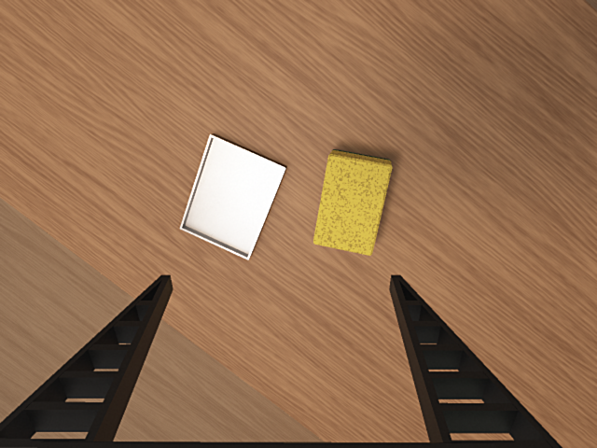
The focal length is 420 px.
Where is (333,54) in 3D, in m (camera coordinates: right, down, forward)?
(0.036, -0.175, 0.439)

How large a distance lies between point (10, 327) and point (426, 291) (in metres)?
1.547

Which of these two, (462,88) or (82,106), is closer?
(462,88)

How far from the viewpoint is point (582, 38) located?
1.303 ft

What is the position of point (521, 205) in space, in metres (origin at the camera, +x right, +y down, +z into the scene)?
(0.238, -0.019, 0.453)

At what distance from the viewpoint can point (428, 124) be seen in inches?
17.48

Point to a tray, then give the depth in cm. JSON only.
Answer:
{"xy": [231, 196], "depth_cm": 50.3}

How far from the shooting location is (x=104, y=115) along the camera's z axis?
503 millimetres

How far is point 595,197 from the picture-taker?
438 millimetres

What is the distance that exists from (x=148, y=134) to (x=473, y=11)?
1.214 feet

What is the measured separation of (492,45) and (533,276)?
0.251m

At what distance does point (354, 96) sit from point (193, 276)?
300 millimetres

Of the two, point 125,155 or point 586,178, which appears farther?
point 125,155

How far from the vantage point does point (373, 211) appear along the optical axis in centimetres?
44.4

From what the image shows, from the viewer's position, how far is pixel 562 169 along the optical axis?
435 mm

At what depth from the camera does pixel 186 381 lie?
1.425 m

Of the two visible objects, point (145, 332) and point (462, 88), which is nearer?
point (145, 332)

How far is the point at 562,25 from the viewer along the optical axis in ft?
1.302

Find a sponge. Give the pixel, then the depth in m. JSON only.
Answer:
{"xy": [352, 202], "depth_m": 0.445}
